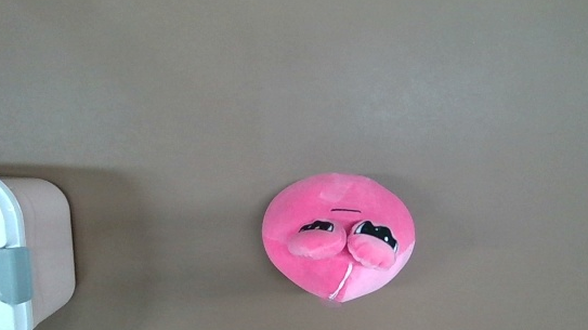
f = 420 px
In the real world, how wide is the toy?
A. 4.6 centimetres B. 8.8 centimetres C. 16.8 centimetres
C
